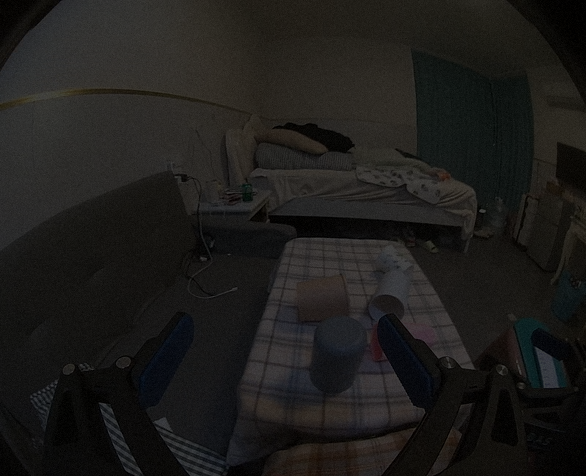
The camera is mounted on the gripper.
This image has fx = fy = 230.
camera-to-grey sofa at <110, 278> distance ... 58.1cm
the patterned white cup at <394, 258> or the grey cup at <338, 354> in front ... the grey cup
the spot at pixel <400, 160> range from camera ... 186.3cm
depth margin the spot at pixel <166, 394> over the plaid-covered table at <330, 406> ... 18.1cm
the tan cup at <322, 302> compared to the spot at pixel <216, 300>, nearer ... the tan cup at <322, 302>
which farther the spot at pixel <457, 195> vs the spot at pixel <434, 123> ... the spot at pixel <434, 123>
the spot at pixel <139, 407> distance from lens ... 4.3cm
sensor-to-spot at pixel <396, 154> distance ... 202.2cm
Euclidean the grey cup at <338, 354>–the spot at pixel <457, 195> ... 187.7cm
